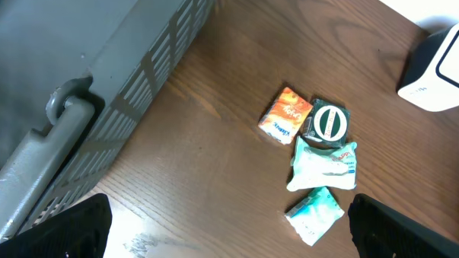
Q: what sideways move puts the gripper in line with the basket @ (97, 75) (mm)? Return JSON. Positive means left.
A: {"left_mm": 55}
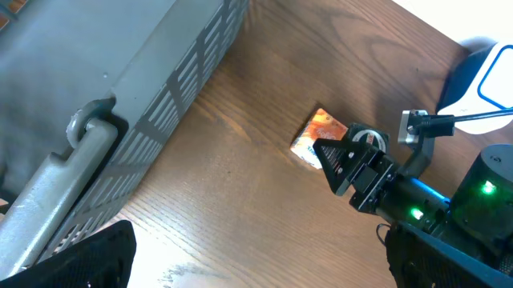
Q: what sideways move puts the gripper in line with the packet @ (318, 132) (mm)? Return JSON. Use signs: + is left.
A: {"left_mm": -86}
